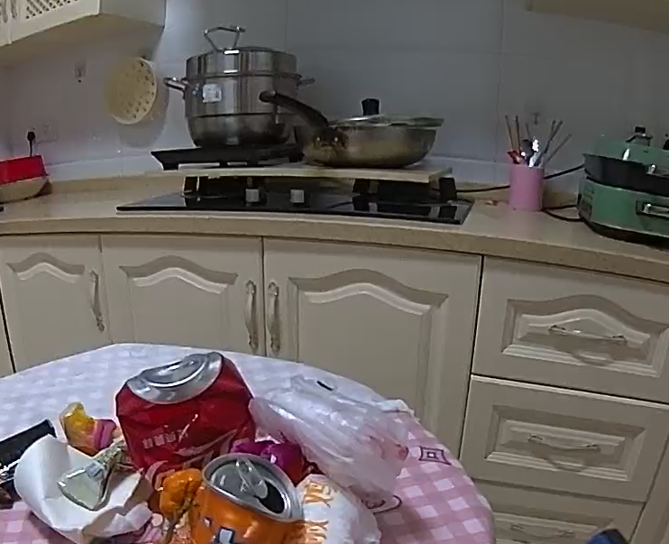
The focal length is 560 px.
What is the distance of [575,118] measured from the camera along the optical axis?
52.35 inches

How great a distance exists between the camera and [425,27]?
140.2 cm

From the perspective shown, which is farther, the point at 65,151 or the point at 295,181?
the point at 65,151

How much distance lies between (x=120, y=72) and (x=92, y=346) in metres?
0.95

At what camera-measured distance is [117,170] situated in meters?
1.79

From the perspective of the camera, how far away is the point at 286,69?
1.32m

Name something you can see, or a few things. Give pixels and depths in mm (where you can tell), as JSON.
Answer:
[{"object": "clear plastic bag", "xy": [340, 435]}, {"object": "dark wrapper", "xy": [2, 466], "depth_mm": 359}, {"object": "crushed red can", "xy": [187, 412], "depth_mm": 358}]

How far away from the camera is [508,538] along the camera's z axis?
3.432 feet

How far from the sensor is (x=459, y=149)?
144.5 cm

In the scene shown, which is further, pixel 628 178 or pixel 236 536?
pixel 628 178

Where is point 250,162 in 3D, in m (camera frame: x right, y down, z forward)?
(-0.187, -0.248, 1.222)

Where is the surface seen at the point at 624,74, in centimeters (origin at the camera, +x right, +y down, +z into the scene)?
(74.2, -55.6, 126.2)

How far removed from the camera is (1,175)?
1705 millimetres

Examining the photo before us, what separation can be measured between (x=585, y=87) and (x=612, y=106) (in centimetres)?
8.6

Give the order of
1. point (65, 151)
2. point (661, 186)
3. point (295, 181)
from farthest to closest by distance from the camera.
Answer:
point (65, 151)
point (295, 181)
point (661, 186)

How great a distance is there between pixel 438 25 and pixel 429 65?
11.9 cm

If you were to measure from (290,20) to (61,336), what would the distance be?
1.07 m

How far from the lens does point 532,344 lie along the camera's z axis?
94.0 cm
